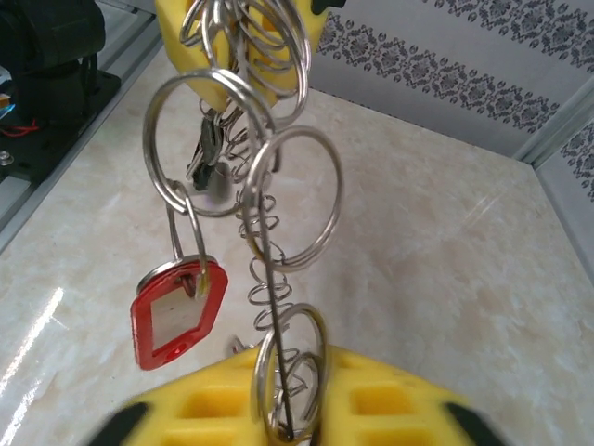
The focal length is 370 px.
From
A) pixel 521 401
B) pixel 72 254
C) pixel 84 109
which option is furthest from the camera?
pixel 84 109

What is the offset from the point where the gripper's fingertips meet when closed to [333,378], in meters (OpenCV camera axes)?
(0.007, -0.005, -0.021)

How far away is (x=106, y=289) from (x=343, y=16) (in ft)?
1.81

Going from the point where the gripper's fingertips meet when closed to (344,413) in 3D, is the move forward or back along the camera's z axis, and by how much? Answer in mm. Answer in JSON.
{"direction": "back", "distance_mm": 32}

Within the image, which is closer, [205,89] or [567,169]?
[205,89]

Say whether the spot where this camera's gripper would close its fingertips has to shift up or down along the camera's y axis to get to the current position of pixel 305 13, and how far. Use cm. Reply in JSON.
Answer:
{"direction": "up", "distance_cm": 10.6}

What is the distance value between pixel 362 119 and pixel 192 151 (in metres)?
0.31

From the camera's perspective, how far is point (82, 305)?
0.30 meters

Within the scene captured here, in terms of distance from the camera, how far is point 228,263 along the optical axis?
366 millimetres

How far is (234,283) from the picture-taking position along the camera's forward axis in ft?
1.16

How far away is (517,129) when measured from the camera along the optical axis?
726 millimetres

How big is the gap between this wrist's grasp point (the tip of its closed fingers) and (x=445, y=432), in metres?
0.04

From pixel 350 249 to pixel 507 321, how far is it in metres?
0.21

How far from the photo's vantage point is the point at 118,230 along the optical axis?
35.0cm

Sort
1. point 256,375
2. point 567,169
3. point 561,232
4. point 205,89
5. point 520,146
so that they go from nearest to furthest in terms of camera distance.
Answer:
point 256,375
point 205,89
point 561,232
point 567,169
point 520,146

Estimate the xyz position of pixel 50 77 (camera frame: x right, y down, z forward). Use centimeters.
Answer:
(-24.0, -14.5, 35.1)

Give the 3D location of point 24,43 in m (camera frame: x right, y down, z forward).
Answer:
(-0.232, -0.156, 0.308)

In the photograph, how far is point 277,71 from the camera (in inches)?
4.70

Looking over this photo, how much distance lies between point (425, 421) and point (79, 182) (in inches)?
15.78

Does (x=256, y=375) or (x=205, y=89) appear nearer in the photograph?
(x=256, y=375)

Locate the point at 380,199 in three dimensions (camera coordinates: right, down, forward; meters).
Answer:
(0.114, -0.038, 0.502)

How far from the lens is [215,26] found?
0.11 meters

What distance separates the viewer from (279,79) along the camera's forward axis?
126mm

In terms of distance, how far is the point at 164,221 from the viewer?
372mm

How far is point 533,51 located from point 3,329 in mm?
804

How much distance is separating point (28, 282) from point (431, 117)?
0.70 metres

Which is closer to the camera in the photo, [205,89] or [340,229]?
[205,89]
